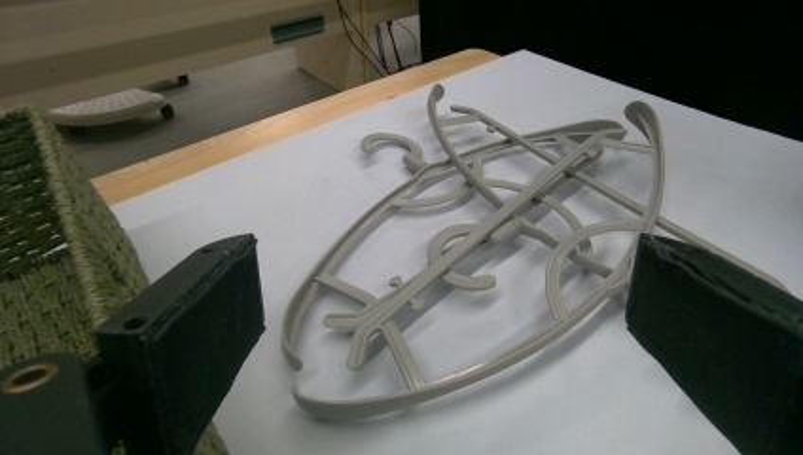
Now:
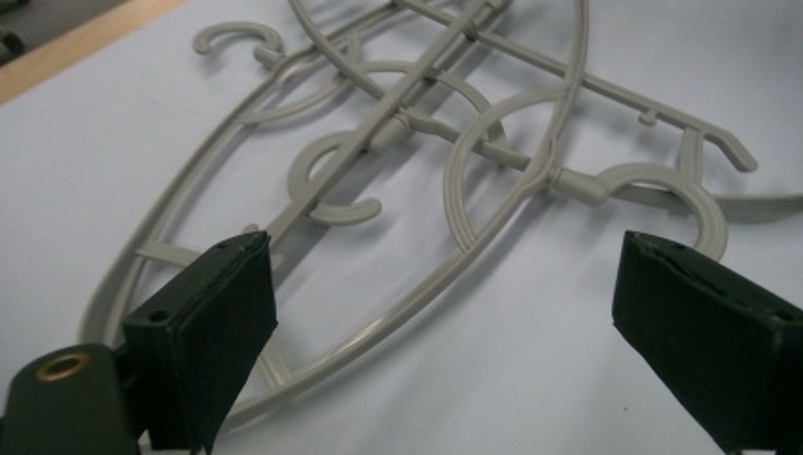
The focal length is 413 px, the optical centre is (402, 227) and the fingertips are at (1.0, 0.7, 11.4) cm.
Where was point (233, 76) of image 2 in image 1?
[383, 170]
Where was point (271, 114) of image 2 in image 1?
[413, 202]
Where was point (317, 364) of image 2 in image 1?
[441, 381]
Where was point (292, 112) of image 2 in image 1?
[429, 204]
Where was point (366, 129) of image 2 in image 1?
[489, 226]
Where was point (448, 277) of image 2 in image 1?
[544, 341]
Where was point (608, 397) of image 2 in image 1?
out of view
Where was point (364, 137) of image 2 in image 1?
[488, 231]
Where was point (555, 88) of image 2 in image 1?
[634, 222]
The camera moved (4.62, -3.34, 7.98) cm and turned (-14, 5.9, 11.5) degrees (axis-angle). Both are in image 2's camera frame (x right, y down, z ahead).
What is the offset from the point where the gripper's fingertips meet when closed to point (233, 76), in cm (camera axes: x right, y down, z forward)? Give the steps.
In image 1: (383, 170)
Lens distortion: small
Corrected for the turn = (383, 170) rotated by (14, -5.9, -11.5) degrees = (315, 71)
Parallax in x = 315 − 233 = 82 px
Pixels from centre = 315 − 402 = -87 px
Depth = (focal length × move right − pixels from centre × move ahead) ÷ parallax = (413 × 4.62 − (-87) × 7.98) ÷ 82 = (1908.06 − (-694.26)) ÷ 82 = 2602.32 ÷ 82 = 31.7 cm
Right of the camera = (x − centre x) × depth ÷ focal length = (233 − 402) × 31.7 ÷ 413 = -13.0 cm
Down from the camera = (y − centre y) × depth ÷ focal length = (76 − 227) × 31.7 ÷ 413 = -11.6 cm
From the fingertips = (right, down, depth) − fingertips = (-13.0, -11.6, 31.7) − (1.0, 0.7, 11.4) = (-14.0, -12.3, 20.3) cm
Between the fingers? no
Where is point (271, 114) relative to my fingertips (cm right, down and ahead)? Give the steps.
In image 1: (413, 202)
Lens distortion: small
Corrected for the turn = (413, 202) rotated by (14, -5.9, -11.5) degrees = (354, 100)
Parallax in x = 354 − 271 = 83 px
Pixels from centre = 354 − 402 = -48 px
Depth = (focal length × move right − pixels from centre × move ahead) ÷ parallax = (413 × 4.62 − (-48) × 7.98) ÷ 83 = (1908.06 − (-383.04)) ÷ 83 = 2291.1 ÷ 83 = 27.6 cm
Right of the camera = (x − centre x) × depth ÷ focal length = (271 − 402) × 27.6 ÷ 413 = -8.8 cm
Down from the camera = (y − centre y) × depth ÷ focal length = (114 − 227) × 27.6 ÷ 413 = -7.6 cm
From the fingertips = (right, down, depth) − fingertips = (-8.8, -7.6, 27.6) − (1.0, 0.7, 11.4) = (-9.8, -8.3, 16.2) cm
Between the fingers? no
